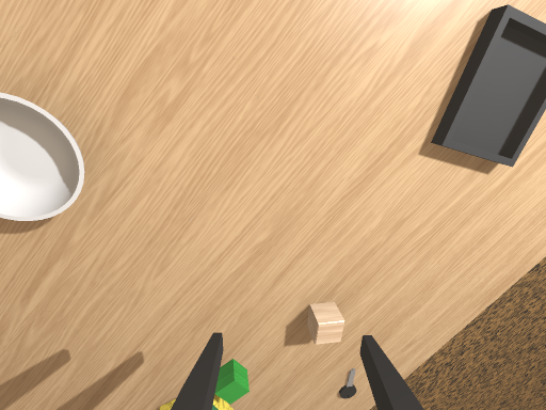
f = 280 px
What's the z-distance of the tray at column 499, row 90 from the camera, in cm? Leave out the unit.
24.3

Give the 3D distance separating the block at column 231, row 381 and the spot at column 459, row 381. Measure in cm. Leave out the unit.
257.4

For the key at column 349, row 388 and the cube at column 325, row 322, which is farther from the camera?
key

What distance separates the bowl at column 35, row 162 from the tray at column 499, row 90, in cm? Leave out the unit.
37.5

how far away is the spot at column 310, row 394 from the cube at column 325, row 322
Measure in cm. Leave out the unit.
15.1

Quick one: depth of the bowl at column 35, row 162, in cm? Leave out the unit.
19.8

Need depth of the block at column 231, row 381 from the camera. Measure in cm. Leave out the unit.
28.7

